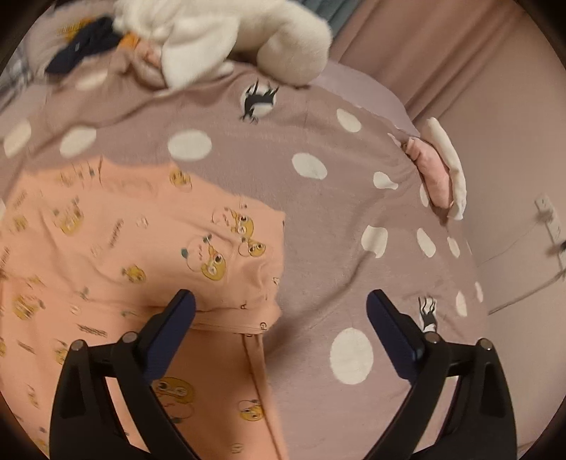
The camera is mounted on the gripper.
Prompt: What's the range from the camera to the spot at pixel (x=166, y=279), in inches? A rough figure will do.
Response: Depth: 6 inches.

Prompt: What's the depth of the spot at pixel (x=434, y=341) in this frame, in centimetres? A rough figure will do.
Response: 6 centimetres or so.

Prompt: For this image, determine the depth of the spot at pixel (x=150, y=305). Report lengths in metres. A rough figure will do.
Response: Somewhere near 0.15 metres.

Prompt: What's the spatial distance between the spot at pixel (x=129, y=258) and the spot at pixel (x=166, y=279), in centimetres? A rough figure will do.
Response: About 4 centimetres.

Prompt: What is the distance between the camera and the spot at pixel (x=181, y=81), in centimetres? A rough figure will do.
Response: Roughly 27 centimetres.

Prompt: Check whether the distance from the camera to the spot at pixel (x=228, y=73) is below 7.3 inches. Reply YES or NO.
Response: NO

